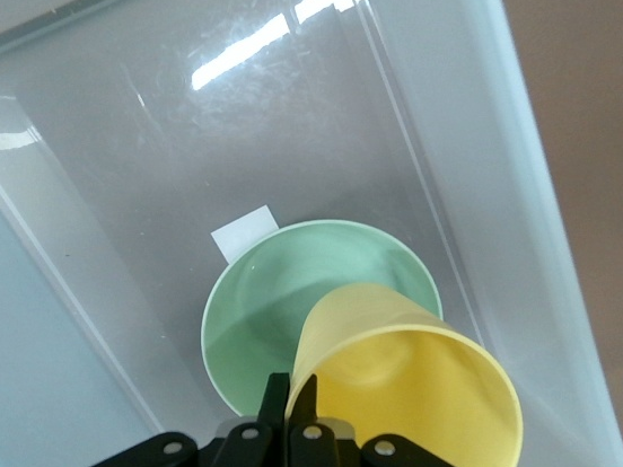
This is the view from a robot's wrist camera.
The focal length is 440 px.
**Question:** Figure out whether the spot at (395,385) or the spot at (506,354) is nearer the camera.
**Answer:** the spot at (395,385)

**Question:** How far is the white label near (243,232) from me, looking through this camera?
**Answer:** 9.7 inches

**Question:** Which is nearer to us in this shot, the spot at (80,379) or the spot at (393,0)?
**Answer:** the spot at (393,0)

**Question:** What distance separates the bowl near (282,297) from the camera?
**Answer:** 9.4 inches

**Question:** How far is the spot at (222,464) from where the picture was taken?
**Answer:** 4.0 inches

